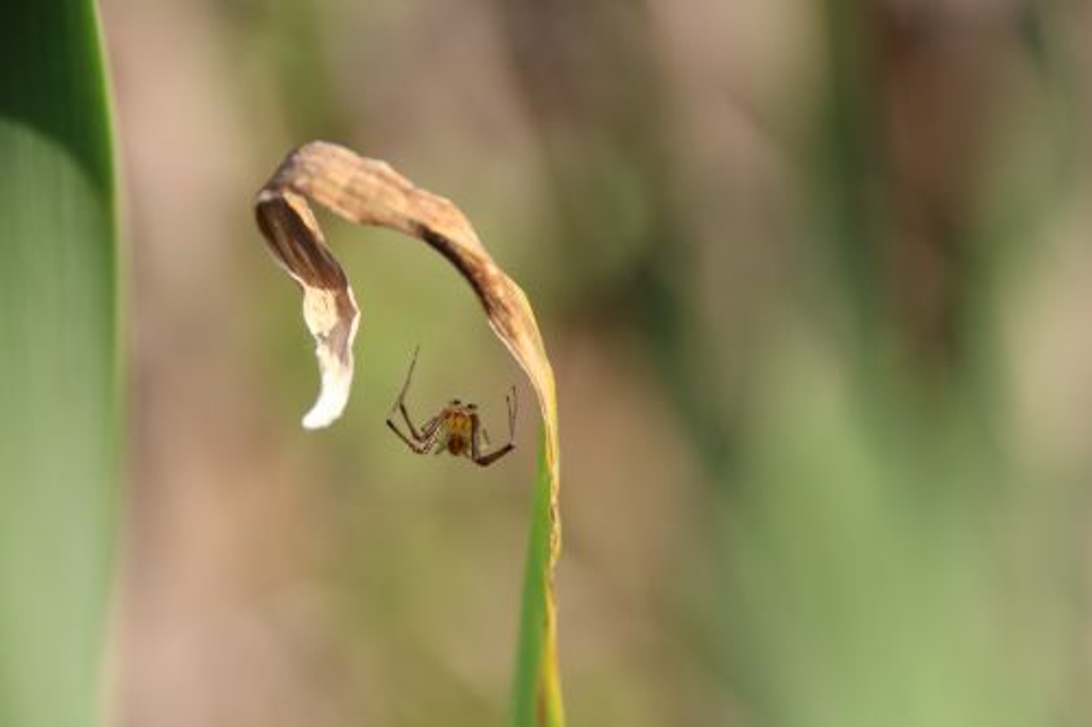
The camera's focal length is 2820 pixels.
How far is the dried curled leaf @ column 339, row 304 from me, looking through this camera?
Approx. 380 mm.

